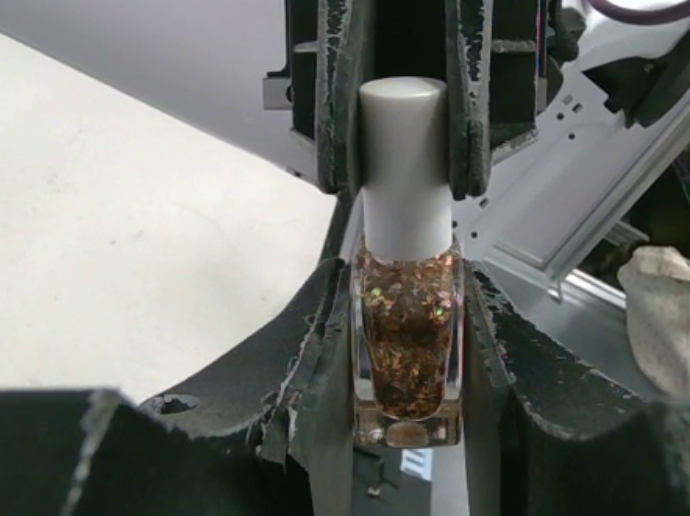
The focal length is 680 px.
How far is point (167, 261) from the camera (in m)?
0.62
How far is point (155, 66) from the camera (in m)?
0.81
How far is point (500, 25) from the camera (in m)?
0.17
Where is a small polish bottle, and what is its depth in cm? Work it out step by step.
Position in the image: (406, 295)
Opposite edges: (407, 78), (407, 448)
Apparent size = 448 − 78 = 370 px
Actual size ≈ 7.2 cm
Depth = focal length × actual size / apparent size = 680 × 7.2 / 370 = 13.2 cm
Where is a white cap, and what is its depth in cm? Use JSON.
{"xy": [406, 183], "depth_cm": 12.1}
